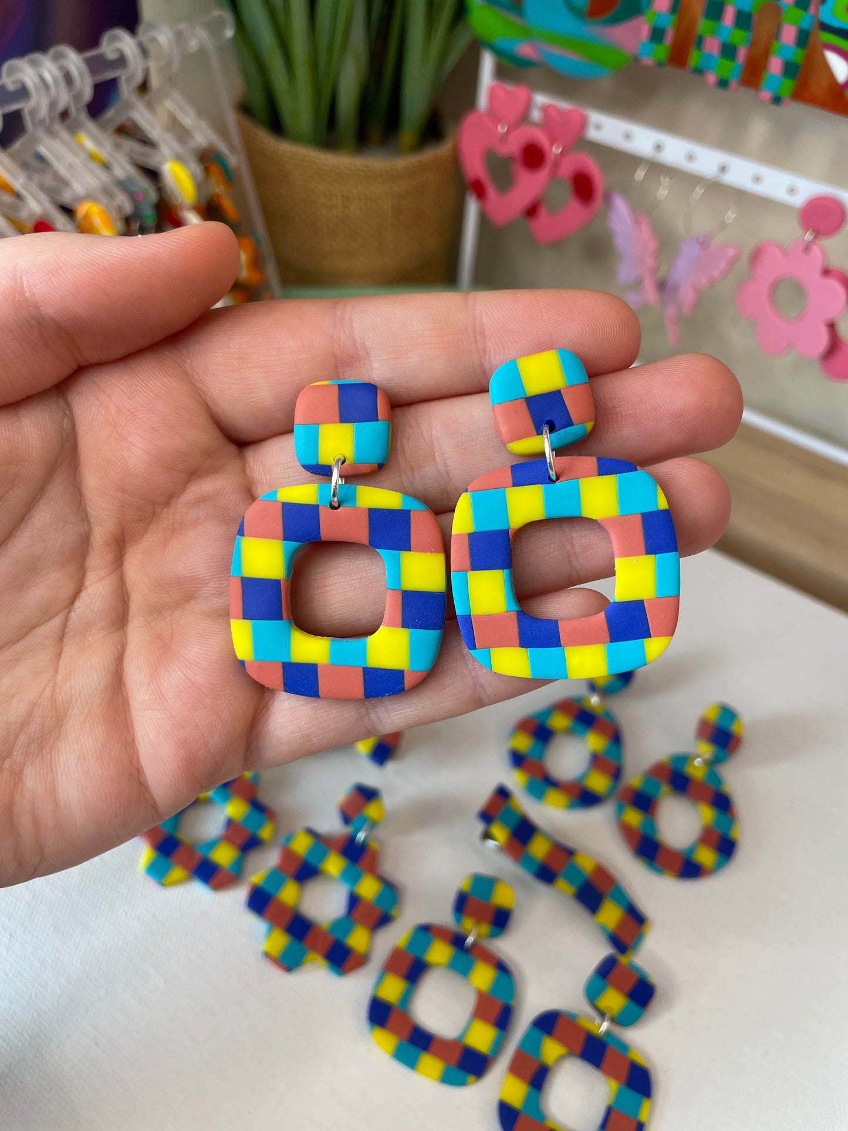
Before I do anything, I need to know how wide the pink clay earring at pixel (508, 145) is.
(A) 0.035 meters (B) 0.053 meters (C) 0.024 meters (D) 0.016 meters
A
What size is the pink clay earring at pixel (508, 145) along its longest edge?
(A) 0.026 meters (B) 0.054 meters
B
